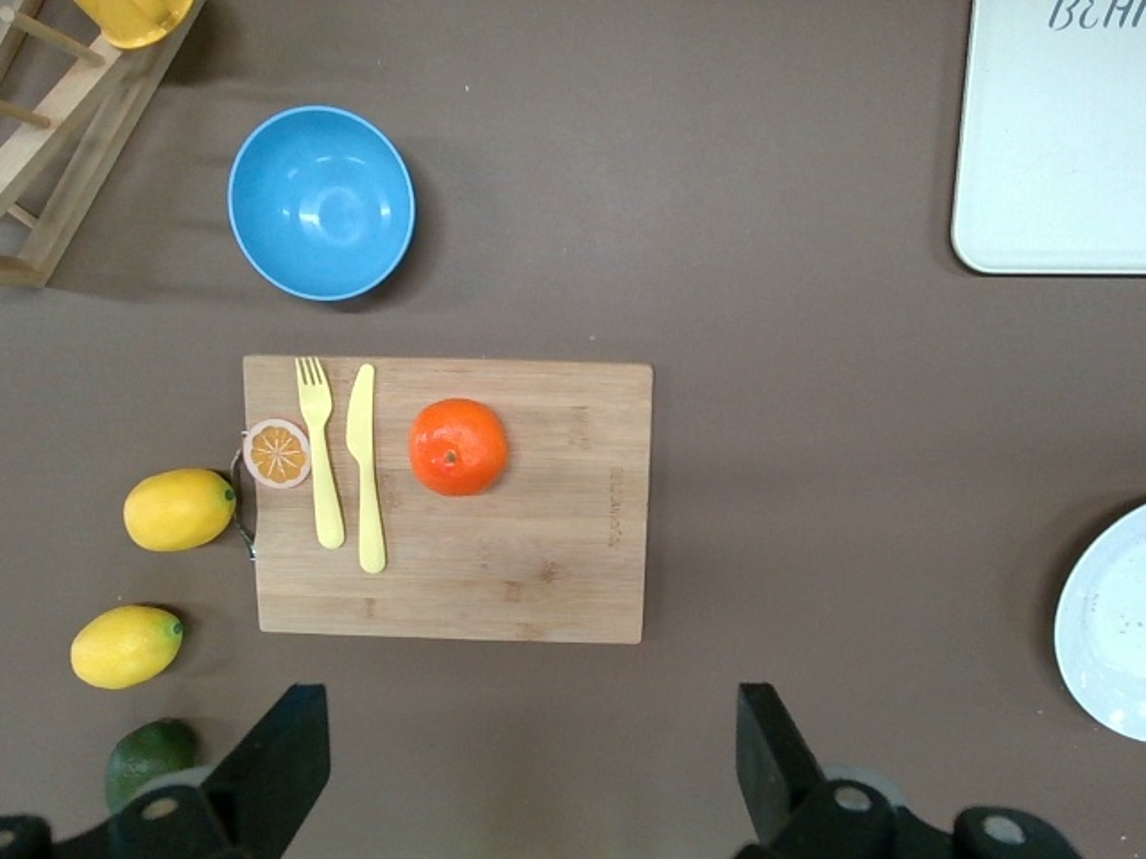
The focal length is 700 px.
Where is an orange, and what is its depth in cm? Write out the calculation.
Location: (459, 446)
Opposite edges: (409, 447), (507, 447)
Size in pixels = 507 - 409 = 98 px
True size: about 7.3 cm
Depth = focal length * true size / size in pixels = 700 * 7.3 / 98 = 52.1 cm
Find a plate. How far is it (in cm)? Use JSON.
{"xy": [1100, 618], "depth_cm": 59.0}
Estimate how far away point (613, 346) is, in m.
0.565
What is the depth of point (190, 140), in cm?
54.1
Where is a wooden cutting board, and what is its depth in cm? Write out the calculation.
Location: (534, 559)
Opposite edges: (256, 492), (646, 504)
Size in pixels = sqrt((646 - 256)^2 + (504 - 492)^2) = 390 px
True size: about 32.5 cm
Depth = focal length * true size / size in pixels = 700 * 32.5 / 390 = 58.3 cm
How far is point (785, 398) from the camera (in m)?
0.569
